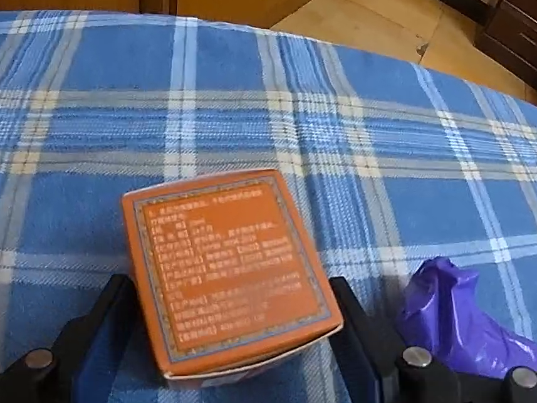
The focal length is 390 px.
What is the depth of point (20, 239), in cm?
12.7
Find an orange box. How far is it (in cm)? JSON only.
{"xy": [232, 285], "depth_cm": 8.4}
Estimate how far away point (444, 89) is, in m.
0.22
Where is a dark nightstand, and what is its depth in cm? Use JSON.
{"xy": [536, 10], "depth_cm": 112.4}
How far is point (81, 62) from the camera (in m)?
0.18
